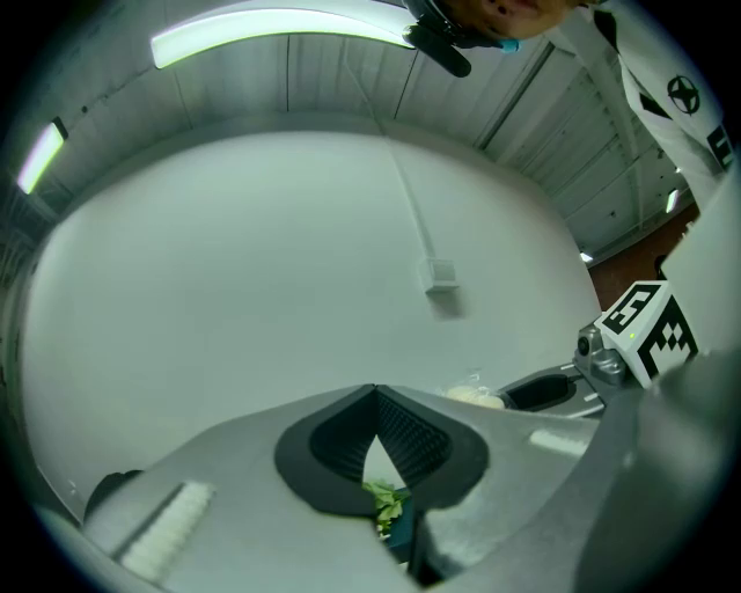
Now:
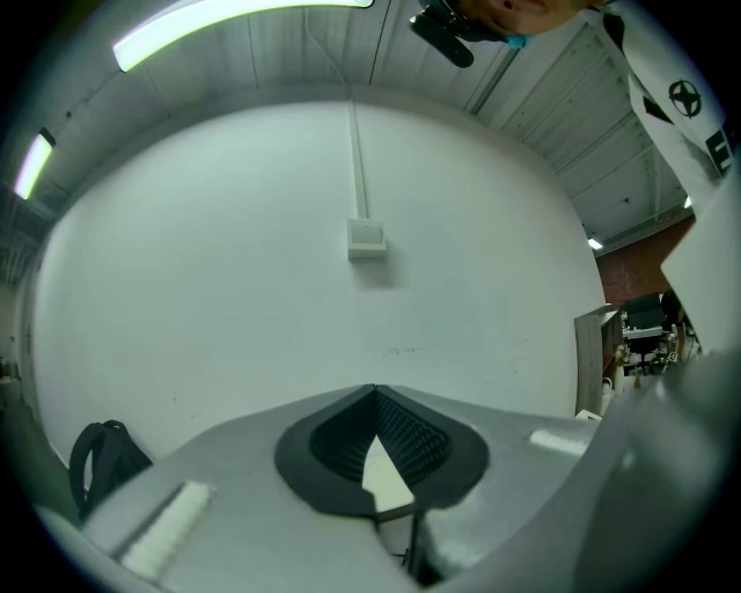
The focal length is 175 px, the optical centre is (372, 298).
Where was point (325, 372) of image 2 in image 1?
hidden
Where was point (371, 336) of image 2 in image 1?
[451, 361]
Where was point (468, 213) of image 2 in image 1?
[499, 250]
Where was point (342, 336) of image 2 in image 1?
[430, 363]
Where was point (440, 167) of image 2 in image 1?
[473, 208]
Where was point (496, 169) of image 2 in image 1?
[510, 205]
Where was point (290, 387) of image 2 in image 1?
hidden
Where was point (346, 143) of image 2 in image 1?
[398, 181]
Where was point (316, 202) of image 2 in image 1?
[388, 239]
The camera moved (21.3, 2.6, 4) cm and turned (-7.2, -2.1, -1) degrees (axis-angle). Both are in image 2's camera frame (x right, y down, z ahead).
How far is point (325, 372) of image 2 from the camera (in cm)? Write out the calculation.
Same point in image 1: hidden, so can't triangulate
Depth ~ 34.0 cm
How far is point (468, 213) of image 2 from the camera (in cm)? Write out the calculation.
Same point in image 1: (499, 250)
Lens distortion: too large to triangulate
Depth ~ 51.0 cm
